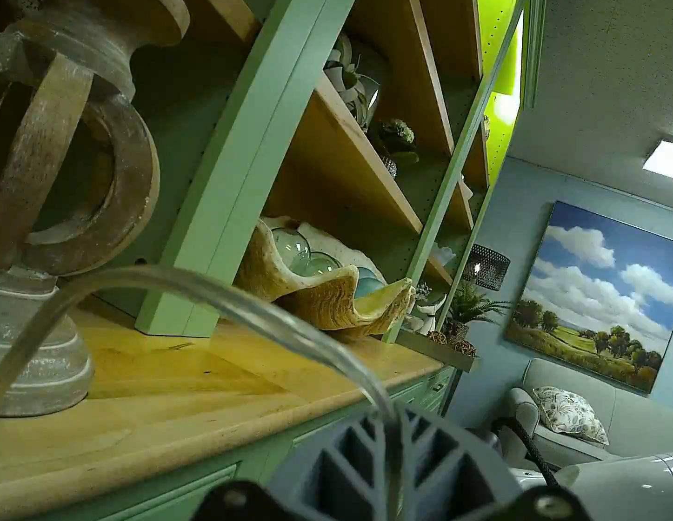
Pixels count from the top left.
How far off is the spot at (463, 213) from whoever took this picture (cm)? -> 189.4 centimetres
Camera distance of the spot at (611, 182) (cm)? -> 354.8 centimetres
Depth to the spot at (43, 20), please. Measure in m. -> 0.211 metres
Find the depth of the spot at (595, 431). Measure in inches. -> 98.5 inches
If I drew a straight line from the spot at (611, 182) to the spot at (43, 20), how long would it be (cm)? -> 419.0 centimetres
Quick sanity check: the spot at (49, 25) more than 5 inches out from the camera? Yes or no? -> yes
